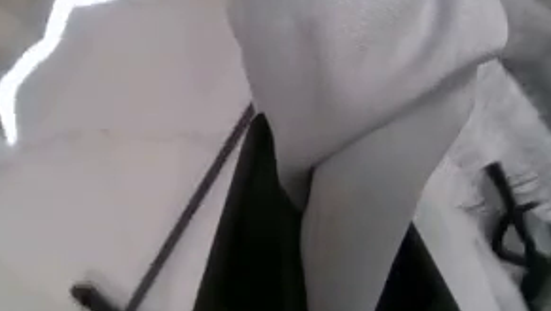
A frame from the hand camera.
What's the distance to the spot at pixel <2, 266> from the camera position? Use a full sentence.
The range from the camera to the spot at pixel <2, 266> is 127.4cm.

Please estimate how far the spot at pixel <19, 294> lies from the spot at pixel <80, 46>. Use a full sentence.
Between the spot at pixel <19, 294> and the spot at pixel <80, 46>, the distance is 56.6cm.

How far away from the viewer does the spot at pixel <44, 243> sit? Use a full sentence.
Measured from the camera, the spot at pixel <44, 243> is 126.1cm away.

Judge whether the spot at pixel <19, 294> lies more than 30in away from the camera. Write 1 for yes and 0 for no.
1

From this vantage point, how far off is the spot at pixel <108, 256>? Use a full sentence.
Along the camera's viewing axis, the spot at pixel <108, 256> is 120.8cm out.

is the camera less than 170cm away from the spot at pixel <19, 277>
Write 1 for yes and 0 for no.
1

